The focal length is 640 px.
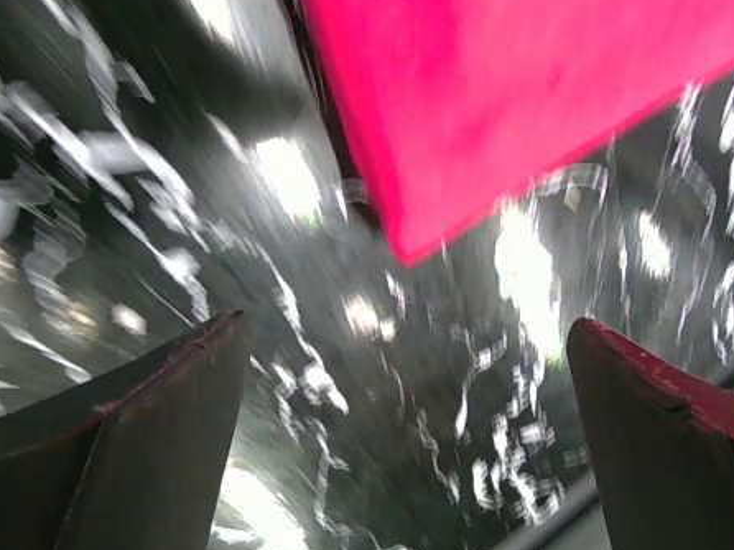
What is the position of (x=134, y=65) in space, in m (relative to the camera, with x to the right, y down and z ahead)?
(-0.056, -0.051, 0.156)

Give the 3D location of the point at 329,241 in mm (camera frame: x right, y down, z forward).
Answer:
(-12, -11, 207)

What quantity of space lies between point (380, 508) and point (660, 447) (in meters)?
0.214

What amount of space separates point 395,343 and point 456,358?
3.5 centimetres

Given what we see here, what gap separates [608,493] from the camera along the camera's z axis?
0.121 meters

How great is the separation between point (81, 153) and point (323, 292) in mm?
86

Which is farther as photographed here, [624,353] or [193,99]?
[193,99]

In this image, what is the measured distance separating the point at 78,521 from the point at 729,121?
296mm

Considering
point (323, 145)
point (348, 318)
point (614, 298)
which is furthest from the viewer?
point (614, 298)

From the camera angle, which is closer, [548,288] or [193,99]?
[193,99]

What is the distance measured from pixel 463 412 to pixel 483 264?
0.076 meters

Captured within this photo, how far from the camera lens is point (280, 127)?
0.593 ft

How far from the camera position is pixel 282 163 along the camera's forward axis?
0.612ft

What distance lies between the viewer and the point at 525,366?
0.951 feet

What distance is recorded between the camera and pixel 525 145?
0.201m

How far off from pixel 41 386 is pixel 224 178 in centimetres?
7.7

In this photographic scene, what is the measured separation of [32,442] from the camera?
0.077 meters

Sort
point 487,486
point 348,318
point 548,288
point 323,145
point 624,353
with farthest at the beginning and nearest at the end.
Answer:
1. point 487,486
2. point 548,288
3. point 348,318
4. point 323,145
5. point 624,353

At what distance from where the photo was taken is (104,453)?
84 mm

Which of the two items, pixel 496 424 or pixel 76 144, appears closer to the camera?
pixel 76 144

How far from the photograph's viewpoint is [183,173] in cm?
17.5

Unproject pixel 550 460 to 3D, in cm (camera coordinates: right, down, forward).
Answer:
(9.9, 10.0, 34.3)

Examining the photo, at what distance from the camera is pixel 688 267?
0.317 metres
